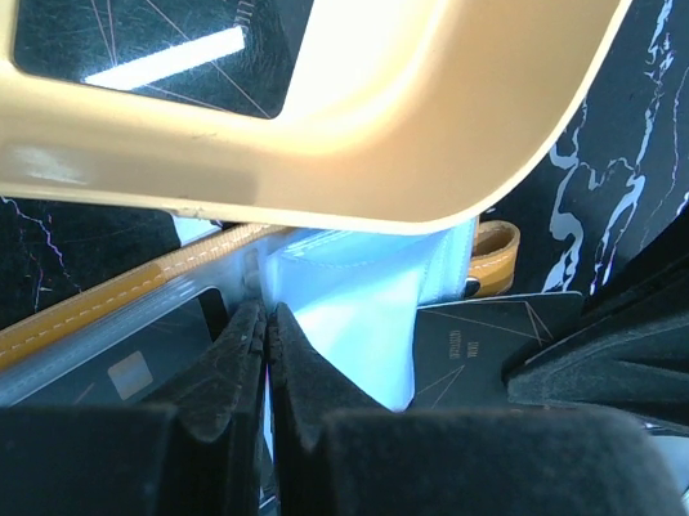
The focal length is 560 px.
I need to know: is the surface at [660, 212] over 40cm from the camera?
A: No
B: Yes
A: No
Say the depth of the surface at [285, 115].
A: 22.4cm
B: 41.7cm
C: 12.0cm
C: 12.0cm
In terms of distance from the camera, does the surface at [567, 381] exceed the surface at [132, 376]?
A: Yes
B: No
A: Yes
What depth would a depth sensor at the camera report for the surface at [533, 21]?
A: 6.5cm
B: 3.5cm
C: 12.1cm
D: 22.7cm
C: 12.1cm
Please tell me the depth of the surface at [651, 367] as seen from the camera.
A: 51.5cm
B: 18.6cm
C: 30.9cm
B: 18.6cm
